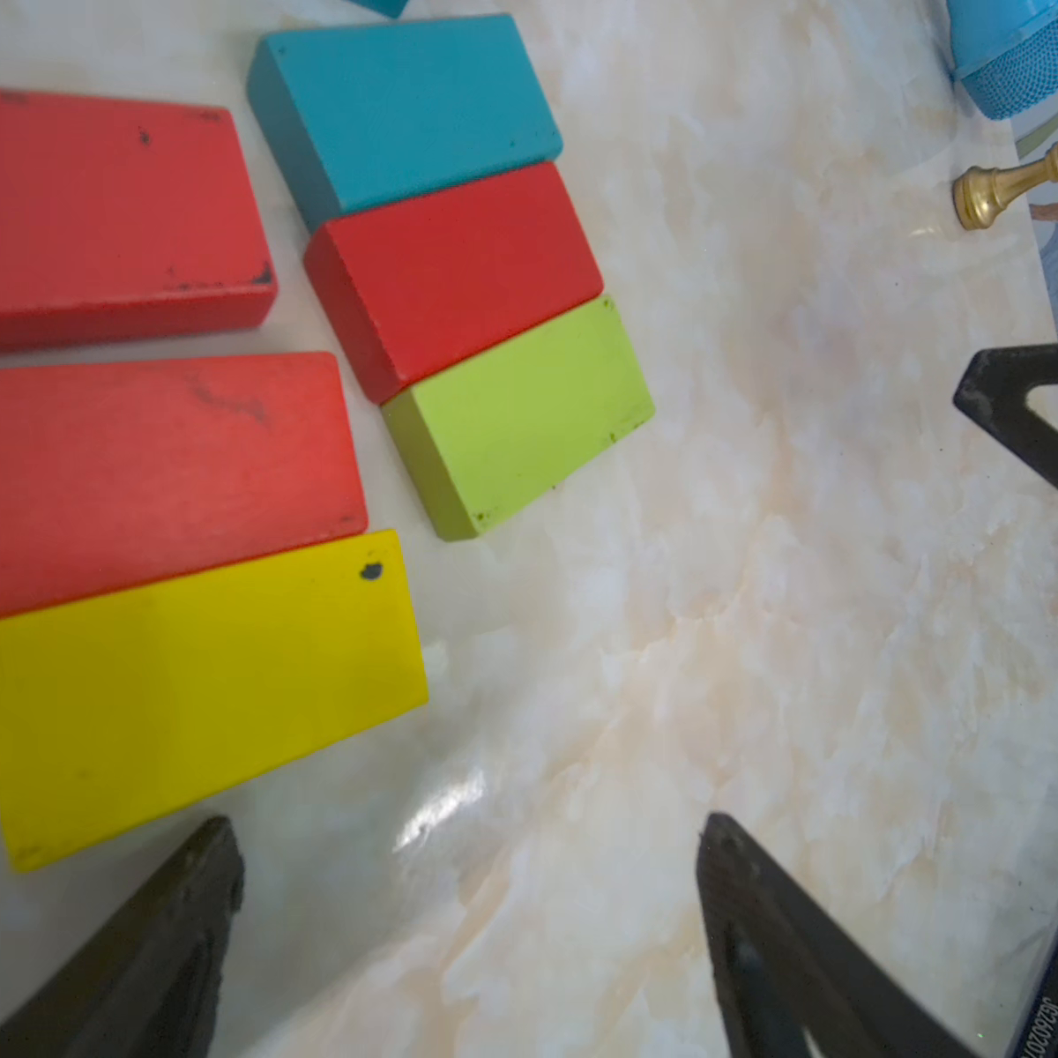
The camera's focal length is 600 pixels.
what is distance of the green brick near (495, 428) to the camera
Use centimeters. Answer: About 11.6 cm
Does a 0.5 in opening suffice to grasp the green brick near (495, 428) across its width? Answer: No
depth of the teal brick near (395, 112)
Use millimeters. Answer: About 110 mm
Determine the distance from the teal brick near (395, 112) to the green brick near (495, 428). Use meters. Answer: About 0.057 m
